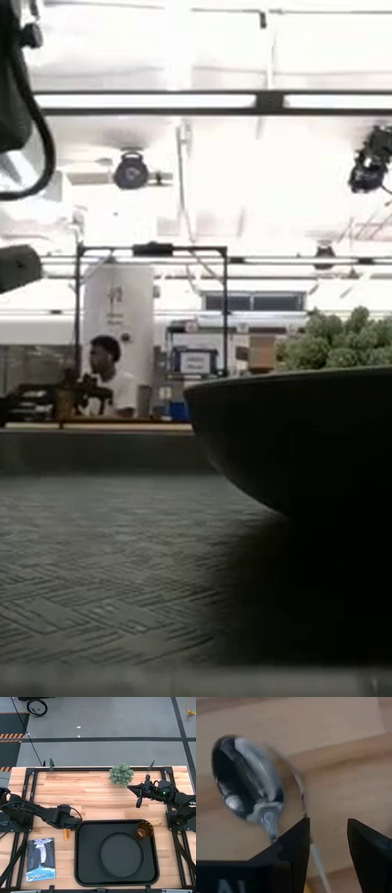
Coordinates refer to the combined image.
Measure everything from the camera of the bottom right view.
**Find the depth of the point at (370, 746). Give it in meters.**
0.13 meters

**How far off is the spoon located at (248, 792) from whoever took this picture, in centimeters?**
12 centimeters

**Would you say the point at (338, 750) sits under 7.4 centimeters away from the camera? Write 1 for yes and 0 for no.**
0

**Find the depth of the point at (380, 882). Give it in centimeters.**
6 centimeters

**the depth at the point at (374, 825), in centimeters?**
13 centimeters

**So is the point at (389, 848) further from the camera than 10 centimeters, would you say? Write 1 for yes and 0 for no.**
0

